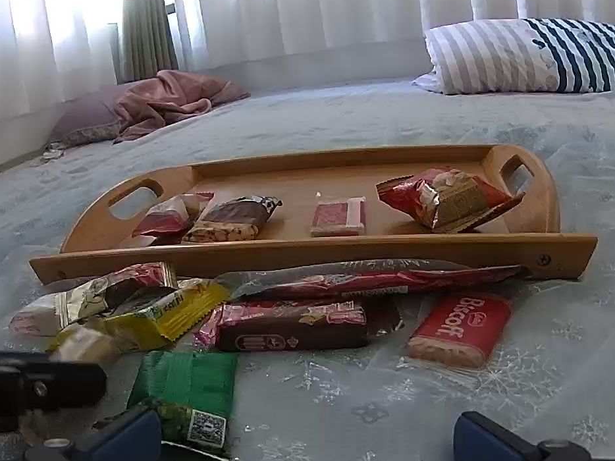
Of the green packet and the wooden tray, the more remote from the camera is the wooden tray.
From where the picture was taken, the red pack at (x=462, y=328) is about 0.209m away.
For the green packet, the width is 0.040m.
